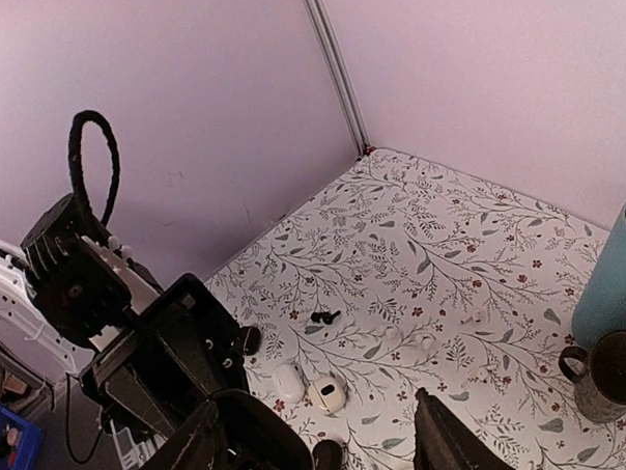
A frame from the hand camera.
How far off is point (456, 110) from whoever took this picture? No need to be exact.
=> Looks like 62 cm.
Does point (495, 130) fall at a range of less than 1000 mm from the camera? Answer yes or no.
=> yes
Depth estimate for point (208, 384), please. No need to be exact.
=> Maybe 15 cm.
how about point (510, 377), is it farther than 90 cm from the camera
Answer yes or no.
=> no
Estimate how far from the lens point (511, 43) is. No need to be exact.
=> 43 cm, roughly.
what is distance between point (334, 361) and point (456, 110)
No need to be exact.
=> Roughly 51 cm.
